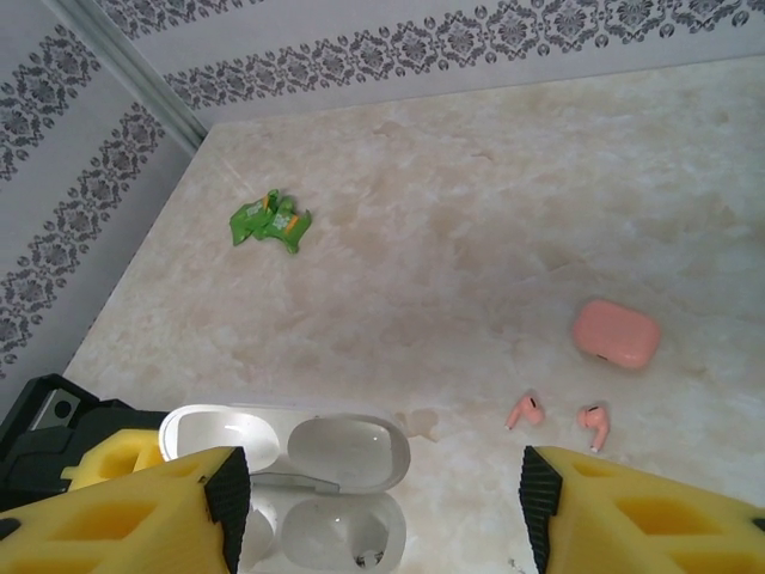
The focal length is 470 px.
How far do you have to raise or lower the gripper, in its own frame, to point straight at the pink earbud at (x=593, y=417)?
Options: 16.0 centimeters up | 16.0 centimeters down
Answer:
16.0 centimeters down
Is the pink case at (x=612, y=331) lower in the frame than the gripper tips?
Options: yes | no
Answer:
no
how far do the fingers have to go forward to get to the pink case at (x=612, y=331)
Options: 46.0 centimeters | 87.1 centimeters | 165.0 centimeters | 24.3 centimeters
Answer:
24.3 centimeters
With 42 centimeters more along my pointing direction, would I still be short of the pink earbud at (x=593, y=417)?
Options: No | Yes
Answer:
No
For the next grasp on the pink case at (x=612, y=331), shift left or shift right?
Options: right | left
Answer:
right
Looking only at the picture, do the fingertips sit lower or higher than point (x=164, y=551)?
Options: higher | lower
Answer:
higher
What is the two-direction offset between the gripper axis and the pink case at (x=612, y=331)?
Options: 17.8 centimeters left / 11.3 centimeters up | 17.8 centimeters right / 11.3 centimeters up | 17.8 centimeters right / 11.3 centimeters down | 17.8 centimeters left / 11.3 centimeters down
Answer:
17.8 centimeters right / 11.3 centimeters down
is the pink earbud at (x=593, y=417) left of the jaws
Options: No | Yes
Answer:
No
